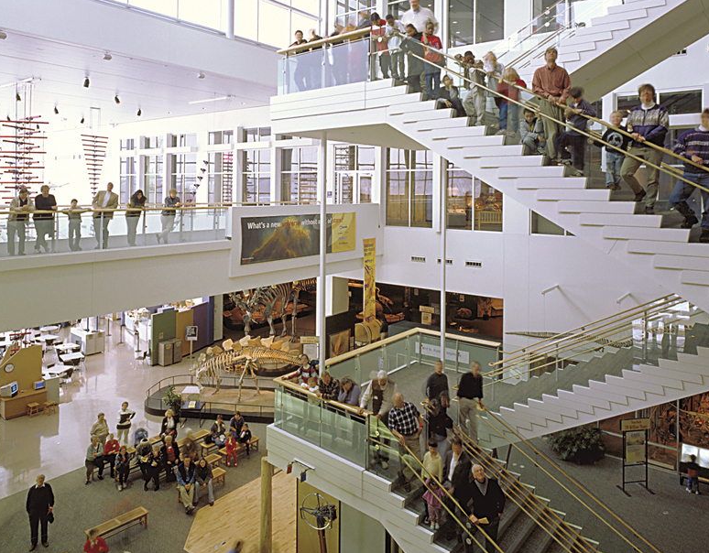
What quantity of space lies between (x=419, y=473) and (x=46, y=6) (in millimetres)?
12193

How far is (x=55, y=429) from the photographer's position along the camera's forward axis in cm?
1628

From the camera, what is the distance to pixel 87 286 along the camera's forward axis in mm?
11847

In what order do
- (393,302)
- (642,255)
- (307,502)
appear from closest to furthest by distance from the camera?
(642,255) → (307,502) → (393,302)

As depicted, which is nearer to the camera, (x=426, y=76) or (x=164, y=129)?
(x=426, y=76)

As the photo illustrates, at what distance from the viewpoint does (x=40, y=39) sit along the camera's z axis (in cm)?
1285

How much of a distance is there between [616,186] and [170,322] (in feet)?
59.8

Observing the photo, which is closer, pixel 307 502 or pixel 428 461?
pixel 428 461

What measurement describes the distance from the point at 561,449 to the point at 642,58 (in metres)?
8.97

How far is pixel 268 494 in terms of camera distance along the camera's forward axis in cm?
1055

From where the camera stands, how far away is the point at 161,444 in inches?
546

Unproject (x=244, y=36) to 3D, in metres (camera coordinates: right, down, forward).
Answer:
(-3.44, -7.54, 18.27)

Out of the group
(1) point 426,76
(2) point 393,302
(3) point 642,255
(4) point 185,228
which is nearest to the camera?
(3) point 642,255

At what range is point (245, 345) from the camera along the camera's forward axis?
2038cm

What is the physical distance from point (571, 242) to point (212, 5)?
12217 millimetres

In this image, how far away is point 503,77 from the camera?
8646 millimetres

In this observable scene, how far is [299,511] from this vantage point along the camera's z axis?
32.5ft

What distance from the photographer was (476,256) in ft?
57.1

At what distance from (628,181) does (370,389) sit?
173 inches

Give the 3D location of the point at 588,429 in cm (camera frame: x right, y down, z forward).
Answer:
(562, 363, 1457)

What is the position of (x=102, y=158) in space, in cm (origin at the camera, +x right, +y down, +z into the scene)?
(-1269, -601, 2992)

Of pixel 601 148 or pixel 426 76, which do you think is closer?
pixel 601 148

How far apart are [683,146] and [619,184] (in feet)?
2.65
